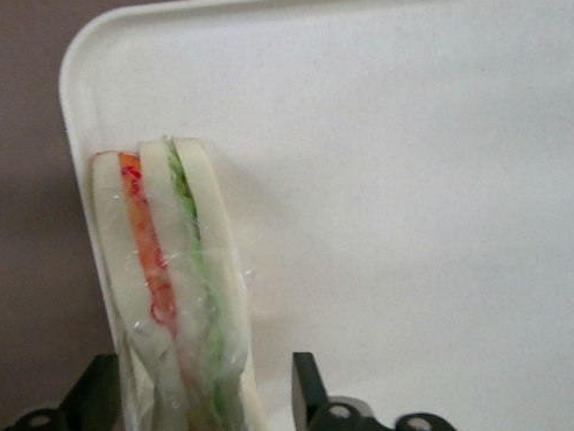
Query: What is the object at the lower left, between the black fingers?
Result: It is a sandwich in clear plastic wrap.
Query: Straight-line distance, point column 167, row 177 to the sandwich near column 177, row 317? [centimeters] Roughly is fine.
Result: approx. 6cm
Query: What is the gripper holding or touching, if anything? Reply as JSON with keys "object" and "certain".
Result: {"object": "wrapped sandwich between the fingers, grip unclear", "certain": false}
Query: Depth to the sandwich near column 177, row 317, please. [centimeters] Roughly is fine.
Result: approx. 14cm
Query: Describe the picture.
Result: A plastic-wrapped sandwich with orange and green fillings lies at the left side of a white tray on a brown surface, with black gripper fingers at the bottom edge.
